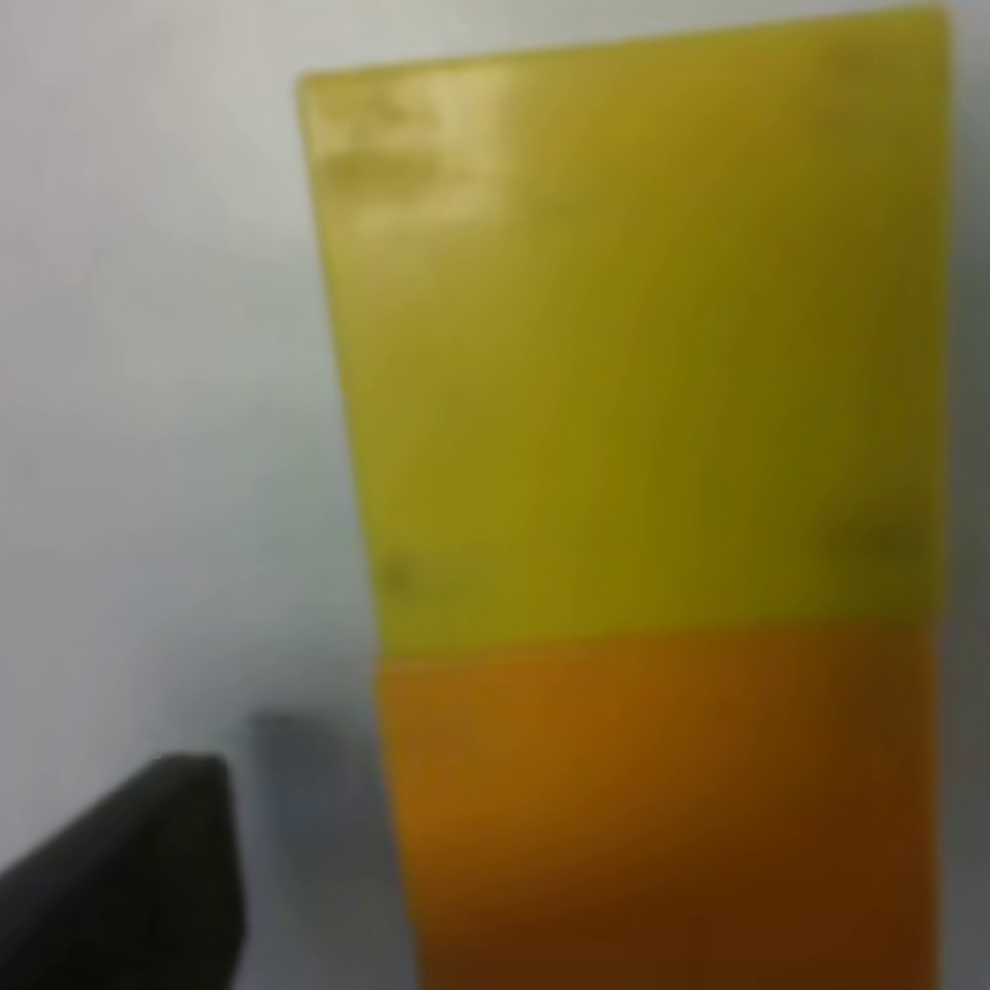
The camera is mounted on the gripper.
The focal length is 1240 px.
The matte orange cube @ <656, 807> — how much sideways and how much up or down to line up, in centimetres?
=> Left 0.2 centimetres, up 1.1 centimetres.
